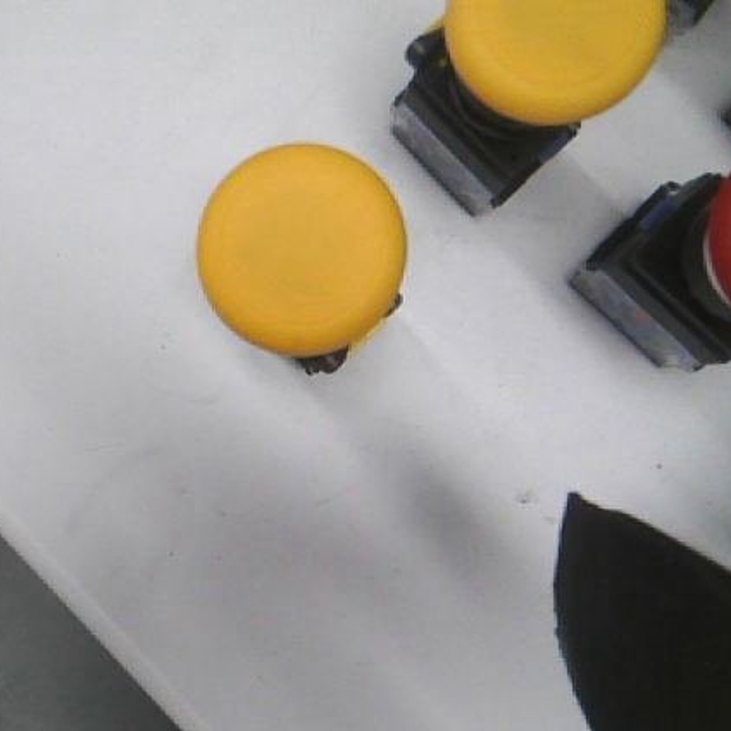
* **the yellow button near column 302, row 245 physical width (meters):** 0.037
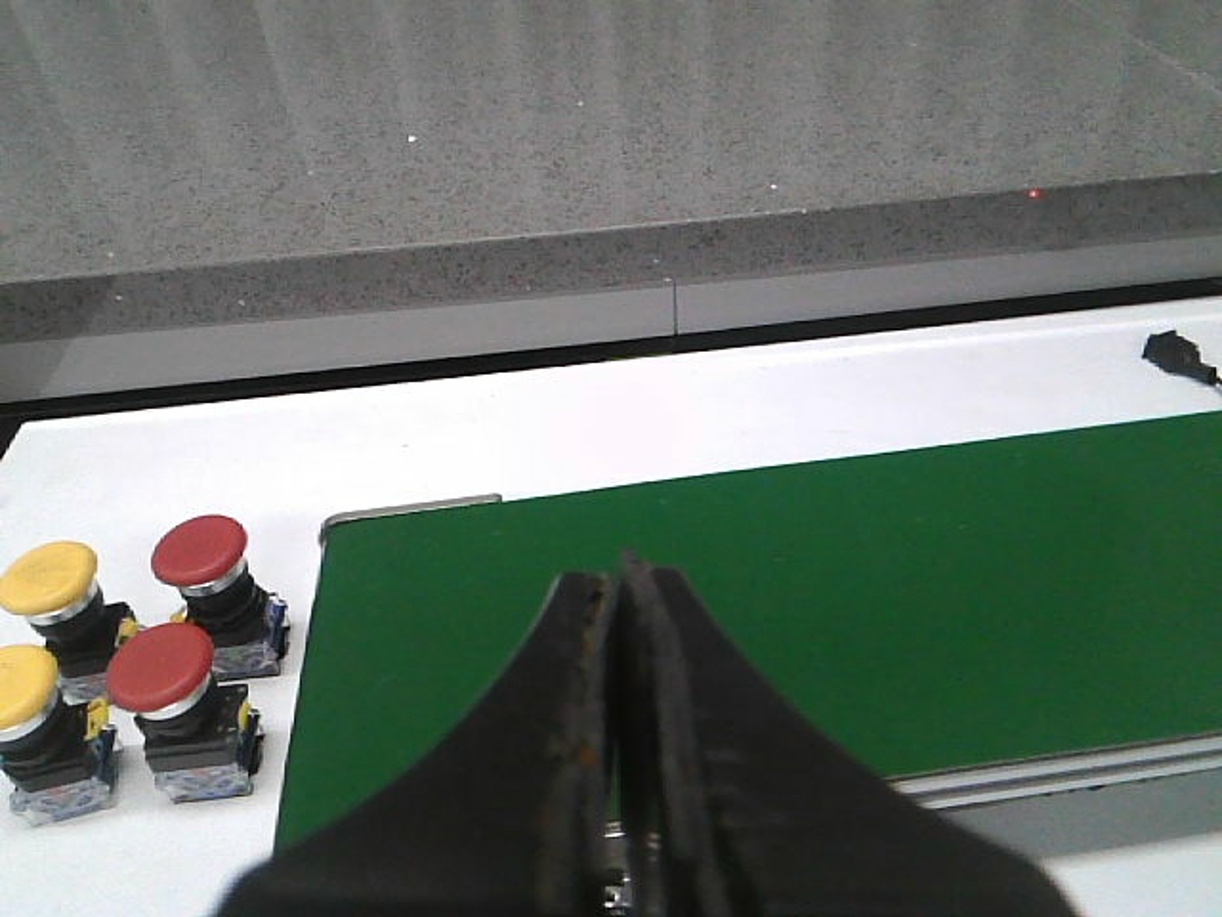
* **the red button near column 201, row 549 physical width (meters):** 0.036
